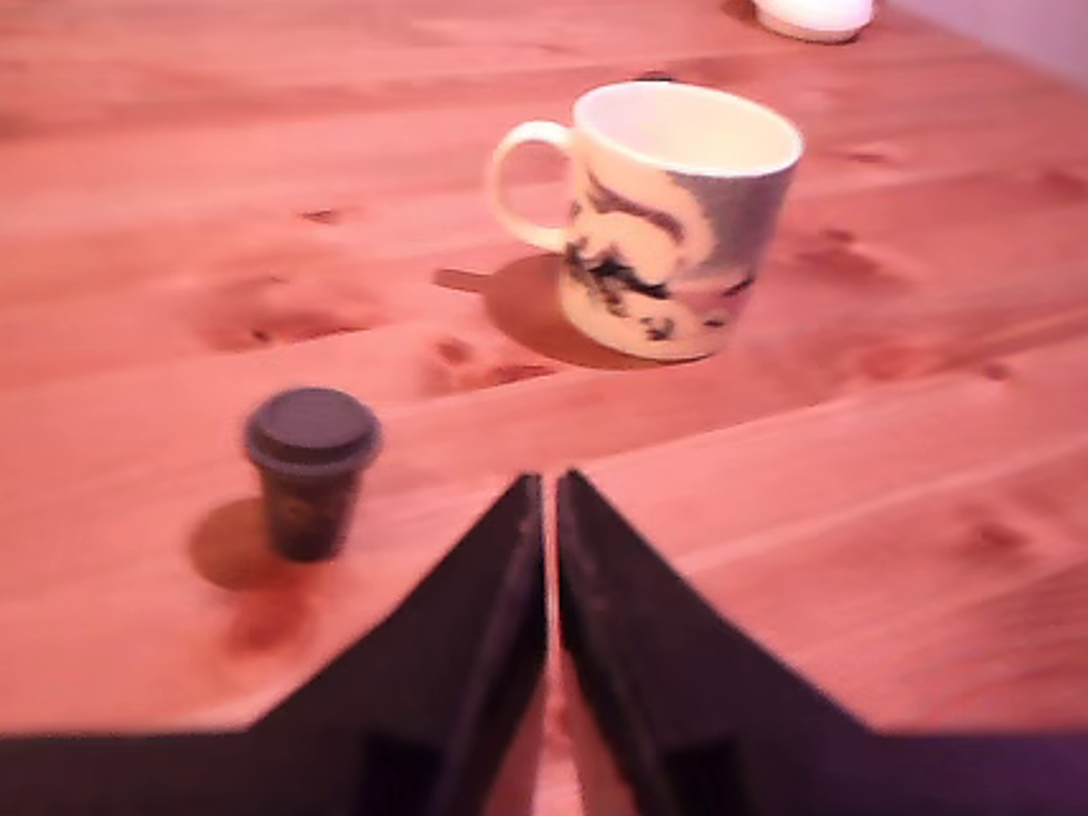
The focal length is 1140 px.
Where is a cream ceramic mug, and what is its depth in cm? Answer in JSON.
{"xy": [682, 268], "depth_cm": 40.5}
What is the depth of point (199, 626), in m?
0.295
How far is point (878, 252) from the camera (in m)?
0.529
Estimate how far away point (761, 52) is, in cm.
77.0
